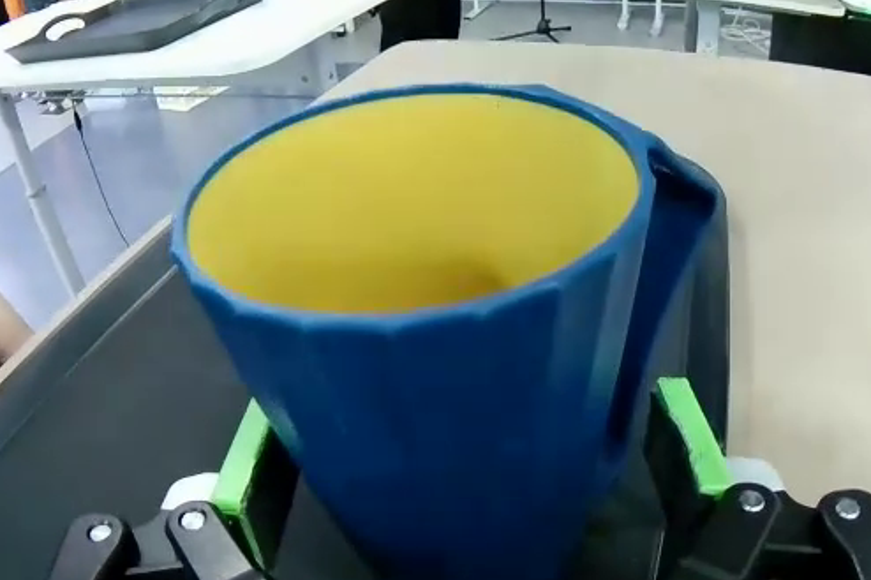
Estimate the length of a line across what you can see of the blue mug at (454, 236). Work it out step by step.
Actual span ≈ 8.8 cm
Endpoints: (317, 493), (536, 86)
Span in the image = √((536 - 317)² + (493 - 86)²) = 462 px
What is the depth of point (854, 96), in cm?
43.8
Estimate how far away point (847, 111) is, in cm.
41.2
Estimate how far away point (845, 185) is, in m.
0.323
